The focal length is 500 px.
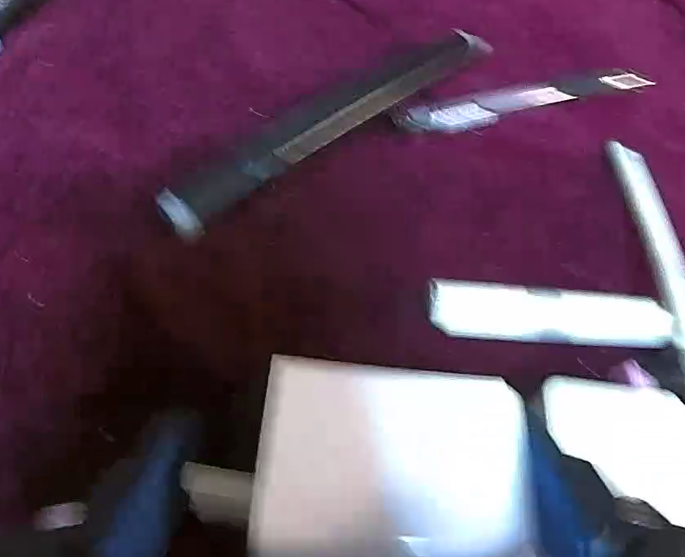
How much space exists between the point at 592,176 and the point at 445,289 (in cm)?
9.2

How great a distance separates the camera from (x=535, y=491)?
0.095 metres

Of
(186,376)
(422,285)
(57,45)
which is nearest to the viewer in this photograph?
(186,376)

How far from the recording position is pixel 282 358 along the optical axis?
0.132 meters

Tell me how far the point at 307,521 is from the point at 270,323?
60 mm

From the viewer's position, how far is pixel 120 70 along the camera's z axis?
0.173 m

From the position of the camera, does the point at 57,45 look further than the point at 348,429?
Yes

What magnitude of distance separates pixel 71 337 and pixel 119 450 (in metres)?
0.035

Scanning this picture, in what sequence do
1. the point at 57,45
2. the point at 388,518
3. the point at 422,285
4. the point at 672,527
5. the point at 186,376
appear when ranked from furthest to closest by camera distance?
1. the point at 57,45
2. the point at 422,285
3. the point at 186,376
4. the point at 388,518
5. the point at 672,527

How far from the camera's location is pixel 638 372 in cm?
13.4

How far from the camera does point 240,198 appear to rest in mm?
142

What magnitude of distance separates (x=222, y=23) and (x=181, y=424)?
0.170 meters

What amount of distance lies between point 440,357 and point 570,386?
0.038m

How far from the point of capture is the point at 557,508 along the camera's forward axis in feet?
0.273

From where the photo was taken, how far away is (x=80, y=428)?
0.116m

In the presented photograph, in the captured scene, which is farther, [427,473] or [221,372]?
[221,372]

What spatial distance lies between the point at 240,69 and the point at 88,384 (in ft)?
0.417

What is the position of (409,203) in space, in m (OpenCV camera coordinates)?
(0.021, -0.024, 0.159)

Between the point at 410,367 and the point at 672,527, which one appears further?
the point at 410,367

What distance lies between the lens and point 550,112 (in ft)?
0.624

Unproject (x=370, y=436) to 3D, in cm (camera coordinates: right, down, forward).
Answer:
(0.6, 3.3, 10.0)

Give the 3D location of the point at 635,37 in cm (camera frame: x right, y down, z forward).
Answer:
(17.6, -14.5, 23.8)

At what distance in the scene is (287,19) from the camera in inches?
7.75
